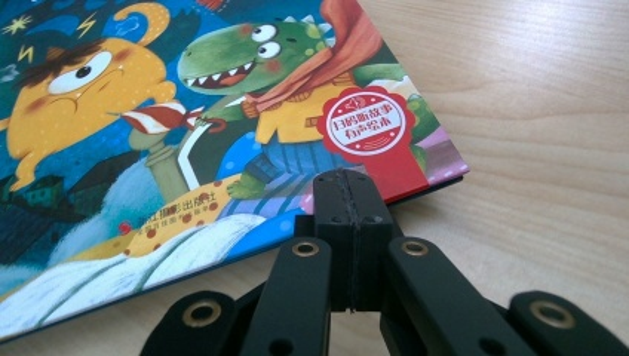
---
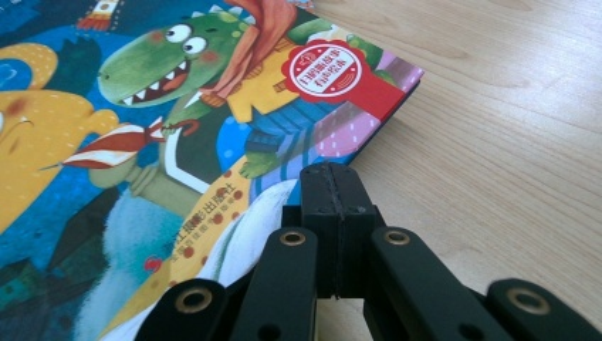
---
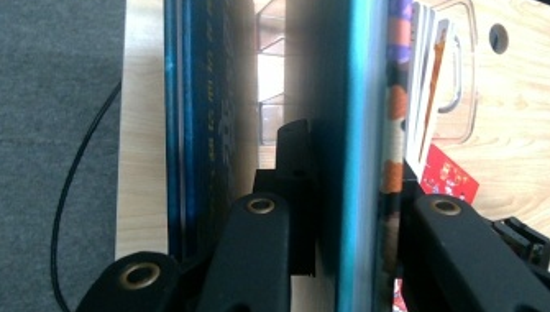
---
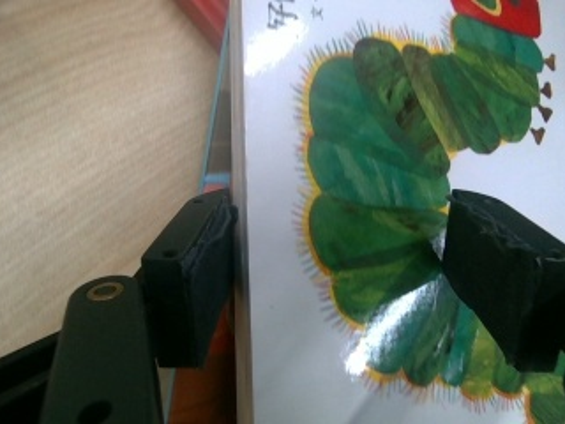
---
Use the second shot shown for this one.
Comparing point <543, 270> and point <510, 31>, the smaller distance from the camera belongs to point <543, 270>.
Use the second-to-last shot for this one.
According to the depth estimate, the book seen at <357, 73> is sixty-two millimetres from the camera.
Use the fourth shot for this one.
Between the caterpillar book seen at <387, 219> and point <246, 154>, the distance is thirty-six millimetres.
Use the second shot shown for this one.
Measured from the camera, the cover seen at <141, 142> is one hundred twenty-six millimetres away.
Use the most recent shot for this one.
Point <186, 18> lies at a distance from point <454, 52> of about eighty-eight millimetres.
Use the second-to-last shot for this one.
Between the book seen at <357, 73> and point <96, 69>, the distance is nine hundred seventy-eight millimetres.
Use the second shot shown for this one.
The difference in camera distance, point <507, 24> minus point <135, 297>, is ninety millimetres.
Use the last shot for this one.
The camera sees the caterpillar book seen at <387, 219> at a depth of eighty-eight millimetres.
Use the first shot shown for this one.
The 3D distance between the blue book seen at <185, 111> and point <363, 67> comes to eighty-eight millimetres.
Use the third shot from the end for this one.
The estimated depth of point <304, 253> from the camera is sixty-three millimetres.
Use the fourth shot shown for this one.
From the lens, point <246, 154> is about eighty-two millimetres away.
